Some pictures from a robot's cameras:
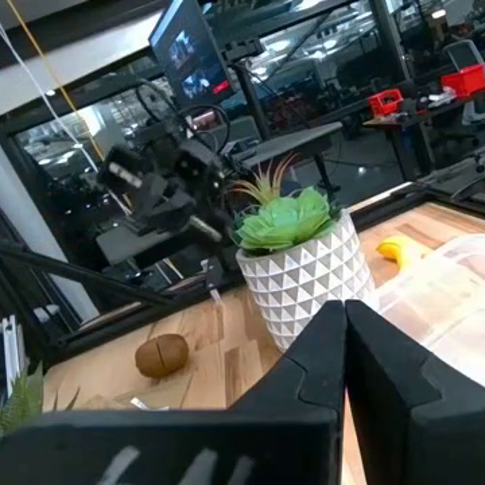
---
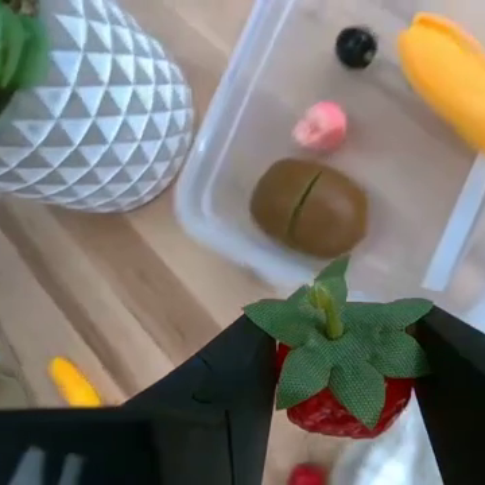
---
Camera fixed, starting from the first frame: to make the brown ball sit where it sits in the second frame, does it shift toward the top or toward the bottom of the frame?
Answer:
toward the top
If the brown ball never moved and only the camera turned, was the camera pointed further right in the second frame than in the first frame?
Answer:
no
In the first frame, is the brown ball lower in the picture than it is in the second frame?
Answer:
yes
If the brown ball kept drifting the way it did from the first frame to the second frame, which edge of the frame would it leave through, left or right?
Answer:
right
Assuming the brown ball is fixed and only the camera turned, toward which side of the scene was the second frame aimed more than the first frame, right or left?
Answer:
left
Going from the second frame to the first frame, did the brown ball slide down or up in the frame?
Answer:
down
